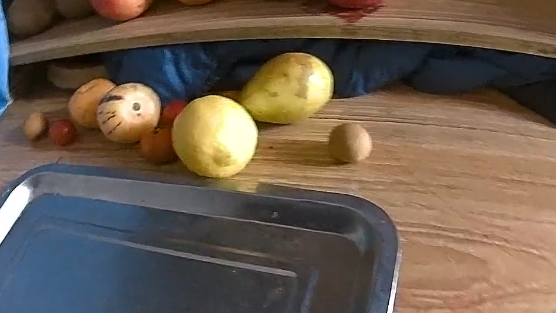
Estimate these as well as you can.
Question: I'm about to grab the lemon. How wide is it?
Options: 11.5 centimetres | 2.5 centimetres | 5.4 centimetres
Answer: 5.4 centimetres

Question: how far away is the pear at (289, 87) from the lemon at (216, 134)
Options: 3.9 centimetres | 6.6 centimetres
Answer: 6.6 centimetres

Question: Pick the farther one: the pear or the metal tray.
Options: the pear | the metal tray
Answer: the pear

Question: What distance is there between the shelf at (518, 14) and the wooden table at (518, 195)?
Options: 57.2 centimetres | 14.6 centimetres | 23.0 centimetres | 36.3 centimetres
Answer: 14.6 centimetres

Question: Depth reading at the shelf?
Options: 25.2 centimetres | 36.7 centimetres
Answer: 25.2 centimetres

